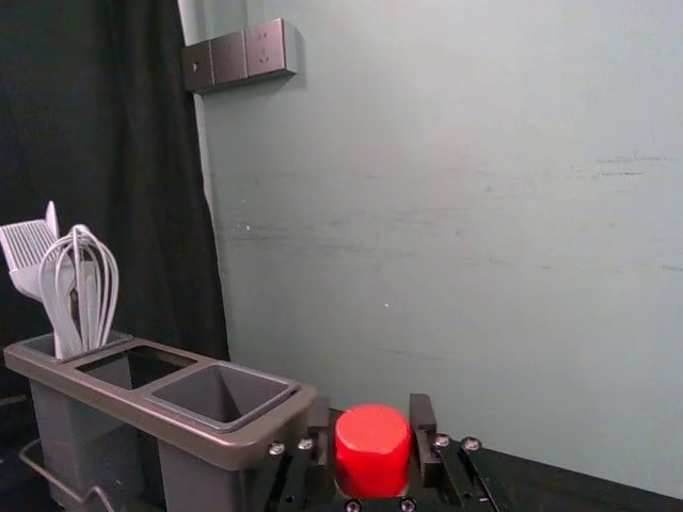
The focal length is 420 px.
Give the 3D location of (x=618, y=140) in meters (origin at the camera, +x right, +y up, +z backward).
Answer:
(0.375, 0.158, -0.562)

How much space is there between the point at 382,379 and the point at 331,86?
1.815 feet

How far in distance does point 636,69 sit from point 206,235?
0.803 meters

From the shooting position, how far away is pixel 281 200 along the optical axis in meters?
0.852

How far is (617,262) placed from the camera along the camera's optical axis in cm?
58.9

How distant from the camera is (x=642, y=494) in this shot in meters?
0.352

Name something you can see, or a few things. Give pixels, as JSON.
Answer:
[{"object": "red cap", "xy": [370, 450]}]

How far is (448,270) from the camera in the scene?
2.329 feet

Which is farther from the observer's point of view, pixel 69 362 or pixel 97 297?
pixel 97 297

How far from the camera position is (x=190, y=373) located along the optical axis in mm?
233

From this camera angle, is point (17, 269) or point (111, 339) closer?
point (17, 269)

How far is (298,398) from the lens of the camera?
0.208 meters

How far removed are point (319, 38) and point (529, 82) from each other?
369 mm

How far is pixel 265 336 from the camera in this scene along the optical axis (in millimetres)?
938

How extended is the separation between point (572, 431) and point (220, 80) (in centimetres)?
88.3

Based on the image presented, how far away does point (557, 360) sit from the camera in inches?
25.61

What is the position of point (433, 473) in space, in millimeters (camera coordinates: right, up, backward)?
(30, -69, -134)

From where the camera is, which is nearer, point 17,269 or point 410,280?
point 17,269
